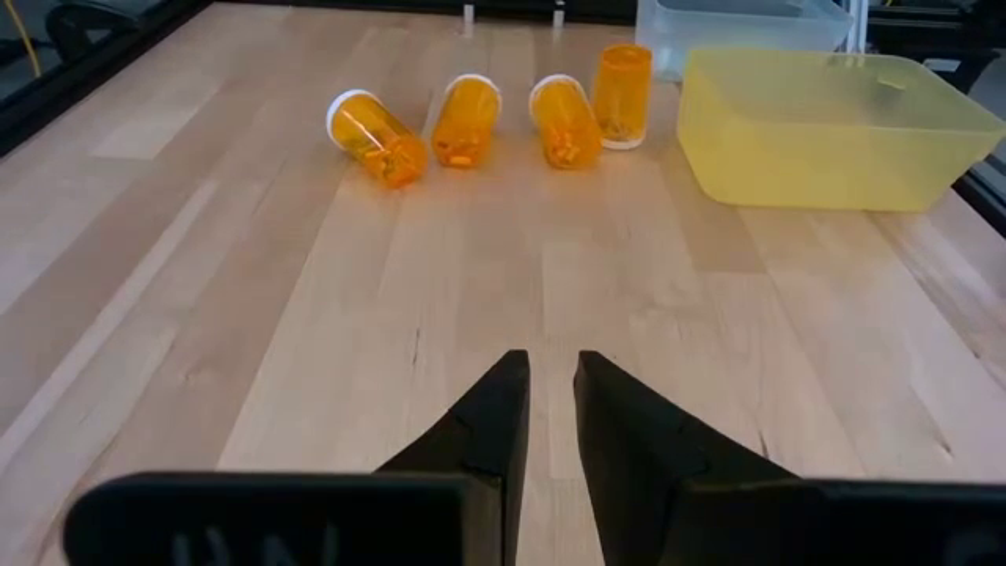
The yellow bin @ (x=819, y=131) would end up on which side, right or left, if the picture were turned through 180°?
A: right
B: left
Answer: B
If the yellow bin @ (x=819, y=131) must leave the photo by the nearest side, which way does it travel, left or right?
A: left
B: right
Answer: B
